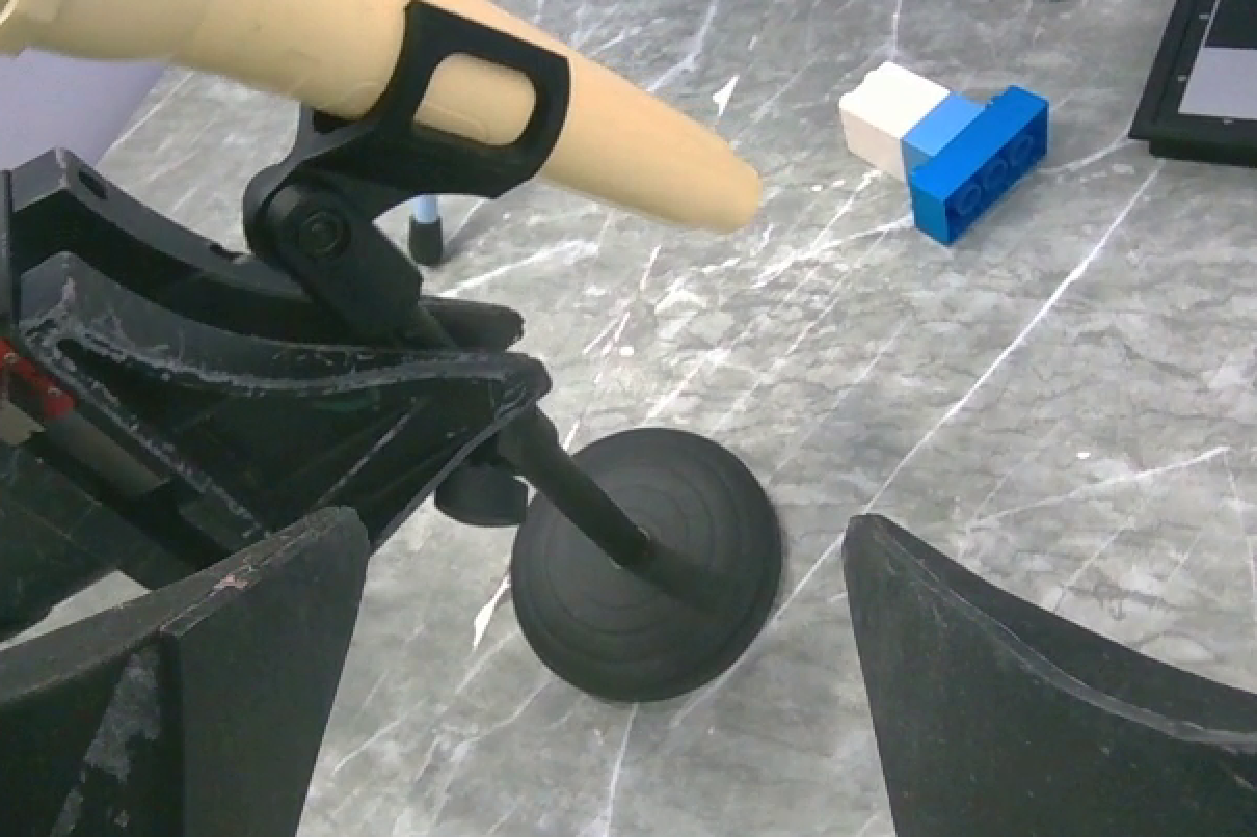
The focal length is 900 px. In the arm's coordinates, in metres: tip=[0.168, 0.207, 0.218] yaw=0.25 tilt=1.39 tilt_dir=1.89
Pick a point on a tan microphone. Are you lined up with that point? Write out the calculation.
Tan microphone: at (252, 3)
Where the gripper would land if it went straight down: (840, 741)
Gap right in the image ≈ -0.035 m
Gap up in the image ≈ 0.073 m
Image right, in the arm's axes = (cos(yaw), sin(yaw)) = (cos(0.25), sin(0.25)) = (0.969, 0.247)
Image up, in the arm's axes = (-sin(yaw), cos(yaw)) = (-0.247, 0.969)
Move = gap right × image right + gap up × image up = -0.035 × (0.969, 0.247) + 0.073 × (-0.247, 0.969) = (-0.052, 0.062) m
Target = tip + move = (0.168, 0.207) + (-0.052, 0.062) = (0.116, 0.269) m
Distance to move = √((-0.052)² + 0.062²) = 0.081 m
Lined up (within 0.02 m)? 0.081 ≥ 0.02, so no
